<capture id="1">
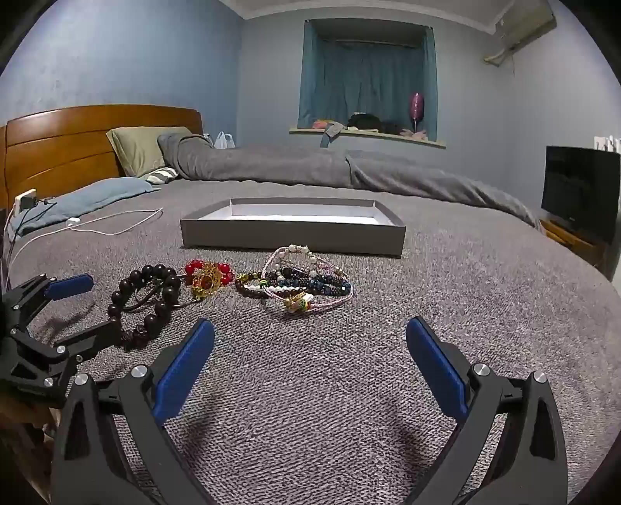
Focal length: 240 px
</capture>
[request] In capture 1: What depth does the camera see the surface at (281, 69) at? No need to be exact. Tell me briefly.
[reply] 2.0 meters from the camera.
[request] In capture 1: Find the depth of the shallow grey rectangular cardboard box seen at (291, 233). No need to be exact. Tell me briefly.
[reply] I'd say 0.3 meters.
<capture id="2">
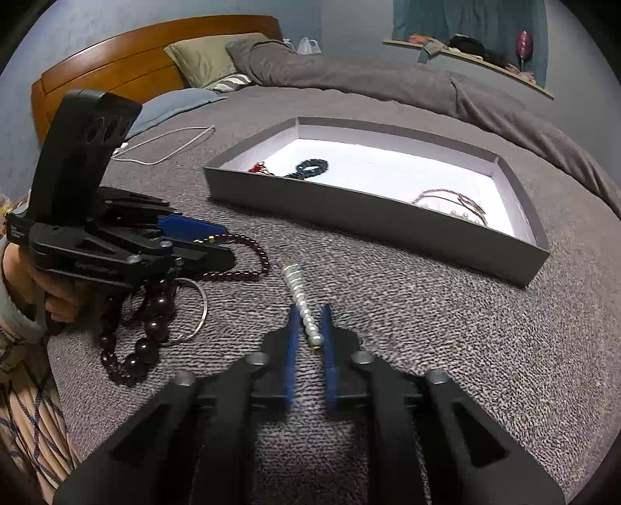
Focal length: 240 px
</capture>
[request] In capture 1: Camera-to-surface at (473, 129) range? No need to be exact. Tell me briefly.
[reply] I'd say 1.7 meters.
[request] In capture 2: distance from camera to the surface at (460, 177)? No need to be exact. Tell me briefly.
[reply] 0.2 meters from the camera.
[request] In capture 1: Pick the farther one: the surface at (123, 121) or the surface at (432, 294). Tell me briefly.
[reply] The surface at (123, 121) is deeper.
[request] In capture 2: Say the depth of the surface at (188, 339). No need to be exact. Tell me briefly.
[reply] Close to 0.1 meters.
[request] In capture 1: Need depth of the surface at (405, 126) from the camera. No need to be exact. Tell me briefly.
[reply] Its depth is about 2.4 meters.
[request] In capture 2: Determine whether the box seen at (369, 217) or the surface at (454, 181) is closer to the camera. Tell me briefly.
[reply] Should be the box seen at (369, 217).
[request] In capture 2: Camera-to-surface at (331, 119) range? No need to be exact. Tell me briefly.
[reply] Maybe 0.3 meters.
